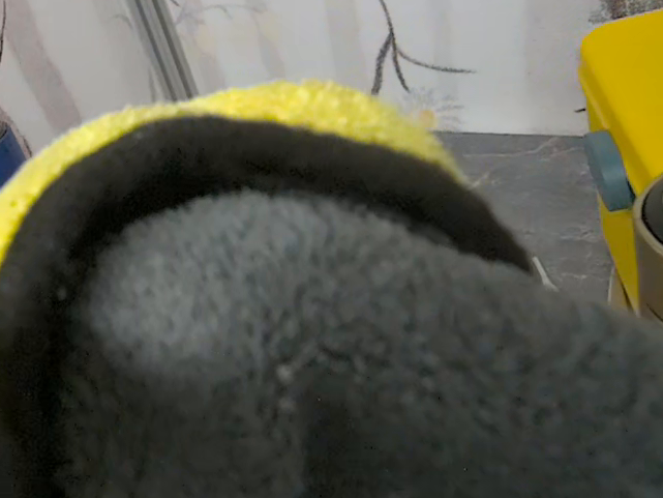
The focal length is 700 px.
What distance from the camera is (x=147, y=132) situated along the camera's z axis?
7.3 centimetres

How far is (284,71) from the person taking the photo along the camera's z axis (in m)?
0.842

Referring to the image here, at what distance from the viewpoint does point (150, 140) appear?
73 millimetres

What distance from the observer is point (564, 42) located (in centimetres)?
69.7

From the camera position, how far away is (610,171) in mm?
437

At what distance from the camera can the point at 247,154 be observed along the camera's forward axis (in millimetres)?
78

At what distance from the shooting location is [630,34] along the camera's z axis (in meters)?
0.491
